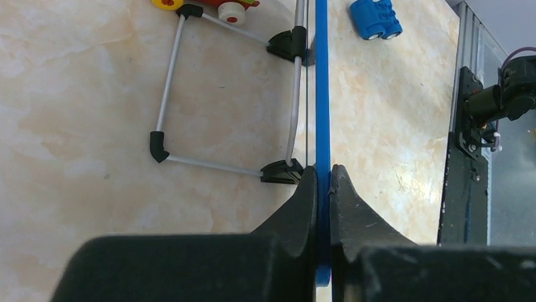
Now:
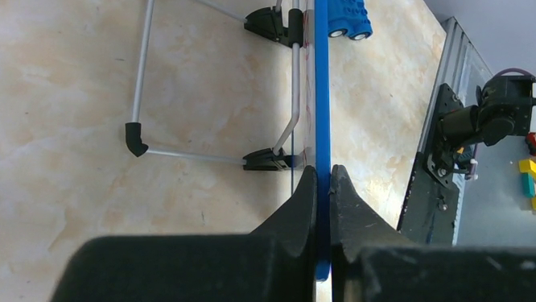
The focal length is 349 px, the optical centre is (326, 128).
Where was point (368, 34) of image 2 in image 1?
[398, 33]
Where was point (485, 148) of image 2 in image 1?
[507, 122]
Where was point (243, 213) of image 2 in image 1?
hidden
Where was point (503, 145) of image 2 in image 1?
[522, 117]
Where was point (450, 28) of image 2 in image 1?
[462, 12]
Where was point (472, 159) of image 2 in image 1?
[495, 133]
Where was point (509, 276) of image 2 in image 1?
on the gripper
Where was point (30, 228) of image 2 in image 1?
[193, 227]
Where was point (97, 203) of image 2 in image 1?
[229, 204]
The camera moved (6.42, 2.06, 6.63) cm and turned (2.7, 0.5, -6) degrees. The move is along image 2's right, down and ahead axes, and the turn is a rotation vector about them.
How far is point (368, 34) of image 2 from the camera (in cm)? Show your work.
In image 1: (398, 33)
Lens distortion: small
Without the rotation = (398, 33) rotated by (-2.7, -0.5, 6) degrees = (403, 58)
Shift in x = 403 - 368 = 35 px
Pixels from centre = 403 - 326 = 77 px
Depth = (focal length * move right - pixels from centre * move ahead) / shift = (349 * 6.42 - 77 * 6.63) / 35 = (2240.58 - 510.51) / 35 = 1730.07 / 35 = 49.4 cm
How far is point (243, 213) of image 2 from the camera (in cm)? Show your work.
In image 1: hidden, so can't triangulate
Depth ≈ 31.7 cm
